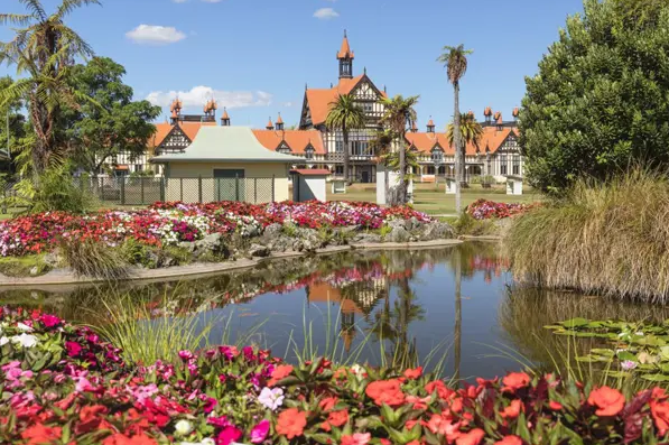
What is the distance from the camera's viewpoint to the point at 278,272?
14.1 metres

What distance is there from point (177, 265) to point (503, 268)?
23.0 feet

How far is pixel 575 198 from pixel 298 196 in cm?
2498

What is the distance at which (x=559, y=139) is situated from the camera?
11789 millimetres

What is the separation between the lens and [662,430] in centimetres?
261

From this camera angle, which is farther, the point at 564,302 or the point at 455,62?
the point at 455,62

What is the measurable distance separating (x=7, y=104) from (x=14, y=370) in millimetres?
18443

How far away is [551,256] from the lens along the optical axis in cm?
1067

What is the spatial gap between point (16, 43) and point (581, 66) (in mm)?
15191

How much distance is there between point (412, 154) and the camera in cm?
4322

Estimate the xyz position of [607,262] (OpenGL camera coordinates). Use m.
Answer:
(4.06, -0.60, -9.76)

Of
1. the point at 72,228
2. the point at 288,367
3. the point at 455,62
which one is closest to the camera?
the point at 288,367

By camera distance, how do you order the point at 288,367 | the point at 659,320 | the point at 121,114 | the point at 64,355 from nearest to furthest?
1. the point at 288,367
2. the point at 64,355
3. the point at 659,320
4. the point at 121,114

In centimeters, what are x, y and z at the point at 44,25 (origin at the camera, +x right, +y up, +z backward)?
(-800, 544, -1844)

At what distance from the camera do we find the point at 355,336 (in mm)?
7861

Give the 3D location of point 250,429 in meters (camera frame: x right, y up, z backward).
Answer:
(-0.36, -0.90, -2.87)

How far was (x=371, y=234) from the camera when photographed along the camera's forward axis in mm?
20153

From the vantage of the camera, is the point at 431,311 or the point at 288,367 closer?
the point at 288,367

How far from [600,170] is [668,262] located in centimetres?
329

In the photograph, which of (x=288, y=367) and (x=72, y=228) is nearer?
(x=288, y=367)

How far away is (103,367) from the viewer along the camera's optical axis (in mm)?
4821

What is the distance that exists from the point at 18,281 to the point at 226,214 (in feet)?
21.0

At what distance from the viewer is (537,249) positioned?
10764 mm
